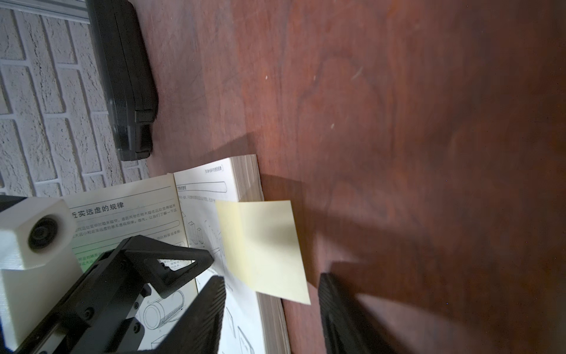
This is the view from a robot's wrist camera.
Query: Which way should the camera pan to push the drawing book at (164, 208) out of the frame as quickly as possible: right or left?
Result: Right
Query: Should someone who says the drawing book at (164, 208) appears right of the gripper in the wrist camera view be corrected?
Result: Yes
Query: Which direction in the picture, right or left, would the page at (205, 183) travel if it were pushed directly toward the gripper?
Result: Right
